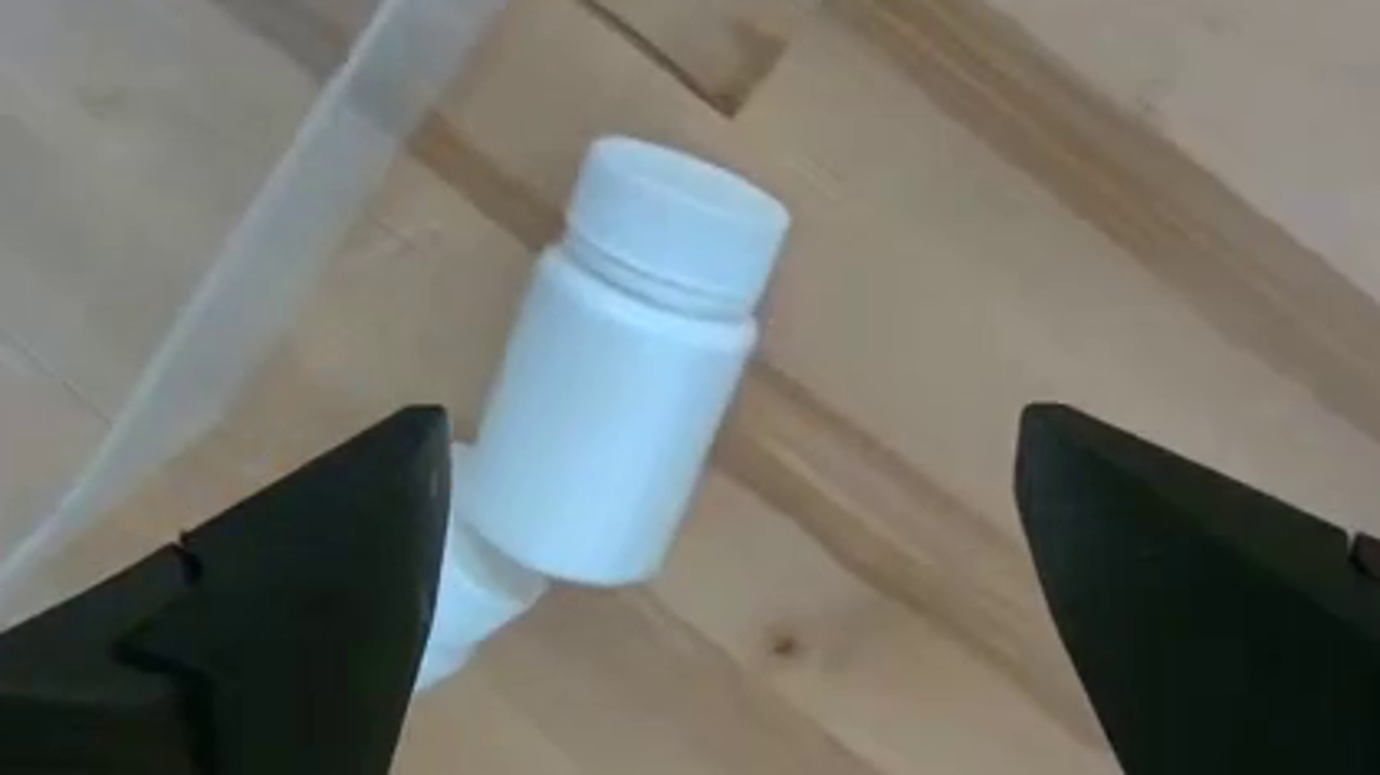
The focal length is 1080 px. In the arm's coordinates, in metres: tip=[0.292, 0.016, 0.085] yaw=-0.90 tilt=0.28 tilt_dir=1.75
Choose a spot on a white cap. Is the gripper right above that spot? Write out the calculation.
White cap: at (675, 224)
Going straight down, the gripper lands at: (845, 265)
Gap right in the image: about -0.024 m
Gap up in the image: about 0.014 m
Image right, in the arm's axes = (cos(yaw), sin(yaw)) = (cos(-0.90), sin(-0.90)) = (0.622, -0.783)
Image up, in the arm's axes = (-sin(yaw), cos(yaw)) = (0.783, 0.622)
Move = gap right * image right + gap up * image up = -0.024 * (0.622, -0.783) + 0.014 * (0.783, 0.622) = (-0.004, 0.028) m
Goal = tip + move = (0.292, 0.016) + (-0.004, 0.028) = (0.288, 0.044) m
Length of the move = sqrt((-0.004)^2 + 0.028^2) = 0.028 m
Lined up (within 0.02 m)? 0.028 >= 0.02, so no
